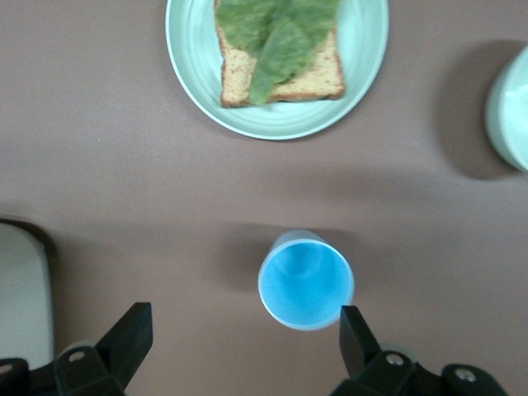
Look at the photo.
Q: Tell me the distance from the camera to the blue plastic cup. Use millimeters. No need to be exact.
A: 334 millimeters
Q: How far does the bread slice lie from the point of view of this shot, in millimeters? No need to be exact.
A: 291 millimeters
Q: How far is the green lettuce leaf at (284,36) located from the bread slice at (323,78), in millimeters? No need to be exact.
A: 51 millimeters
